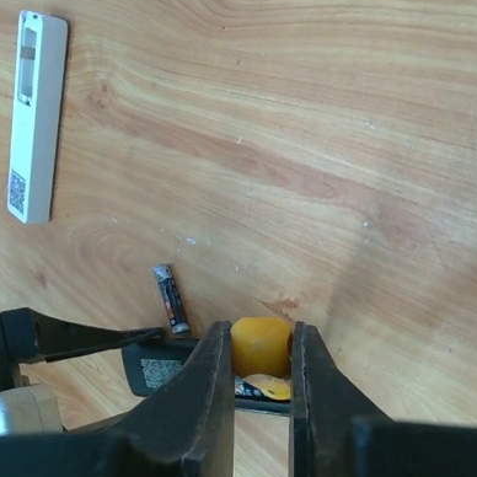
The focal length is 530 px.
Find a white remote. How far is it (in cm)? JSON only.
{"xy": [41, 30], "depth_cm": 35.1}
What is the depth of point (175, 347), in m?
0.310
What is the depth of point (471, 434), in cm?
3.4
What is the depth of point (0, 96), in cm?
45.2
